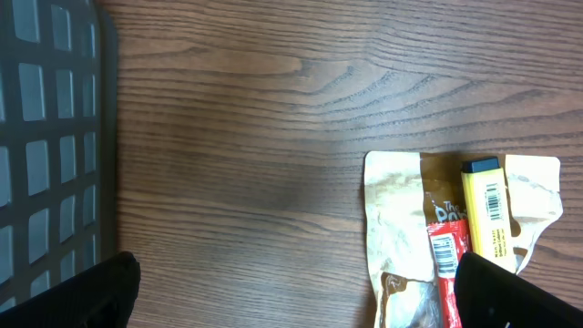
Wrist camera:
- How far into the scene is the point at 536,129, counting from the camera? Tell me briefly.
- Close to 0.234 m.
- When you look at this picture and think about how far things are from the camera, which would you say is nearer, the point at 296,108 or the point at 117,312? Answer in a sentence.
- The point at 117,312 is closest.
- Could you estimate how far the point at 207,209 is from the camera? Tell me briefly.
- 0.253 m or so.
